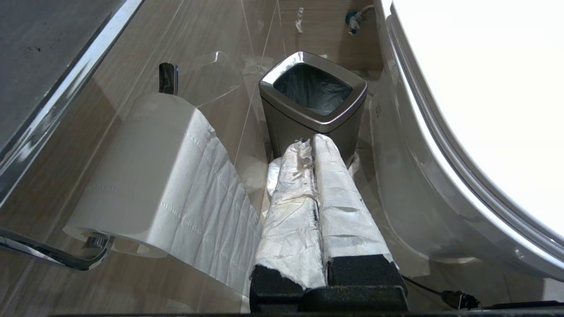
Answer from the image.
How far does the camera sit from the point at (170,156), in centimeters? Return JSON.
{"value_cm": 18.5}
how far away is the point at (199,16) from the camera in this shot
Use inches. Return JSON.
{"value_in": 15.7}
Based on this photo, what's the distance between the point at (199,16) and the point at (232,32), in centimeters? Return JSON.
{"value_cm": 12.5}
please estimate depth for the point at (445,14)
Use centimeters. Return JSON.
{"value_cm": 52.2}
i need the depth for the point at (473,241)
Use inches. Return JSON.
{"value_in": 15.8}
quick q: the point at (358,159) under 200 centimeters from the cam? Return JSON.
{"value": true}
